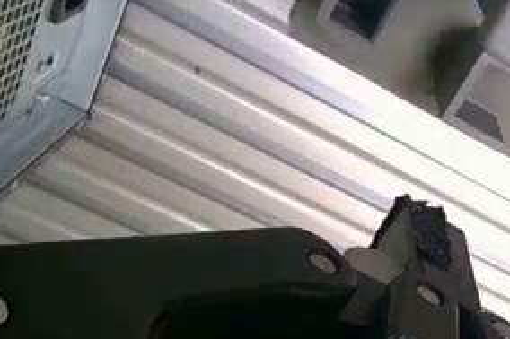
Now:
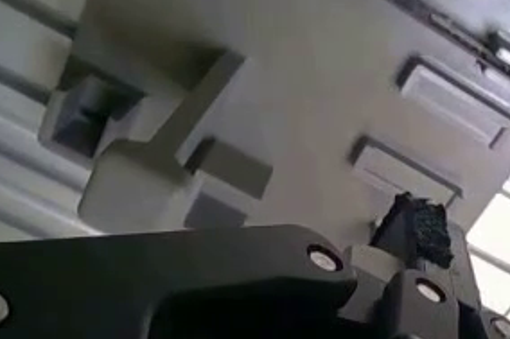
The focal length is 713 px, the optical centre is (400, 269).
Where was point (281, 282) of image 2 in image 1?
on the gripper
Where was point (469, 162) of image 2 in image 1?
out of view
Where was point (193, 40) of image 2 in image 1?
out of view
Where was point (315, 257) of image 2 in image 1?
on the gripper
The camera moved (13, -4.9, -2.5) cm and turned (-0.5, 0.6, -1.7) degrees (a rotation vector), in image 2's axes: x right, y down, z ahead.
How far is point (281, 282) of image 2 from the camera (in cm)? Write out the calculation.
Match in image 1: it moves with the camera, so can't triangulate
Depth by eye ~ 9.9 cm
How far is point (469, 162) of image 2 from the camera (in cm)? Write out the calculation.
Match in image 1: out of view, so can't triangulate
Depth by eye ~ 36.4 cm
